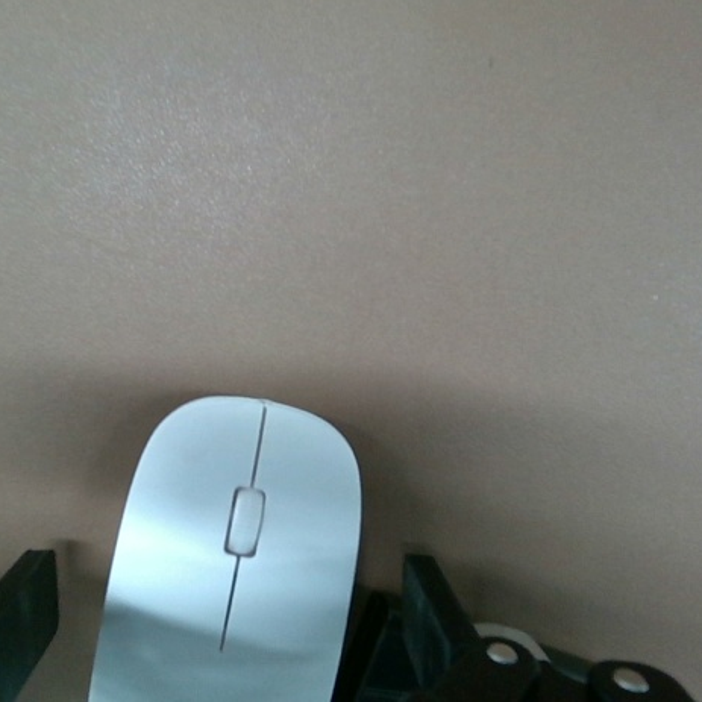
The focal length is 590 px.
In this image, how far are the gripper's fingertips from the mouse seen at column 232, row 558? Give it in centimeters.

About 2.7 cm.

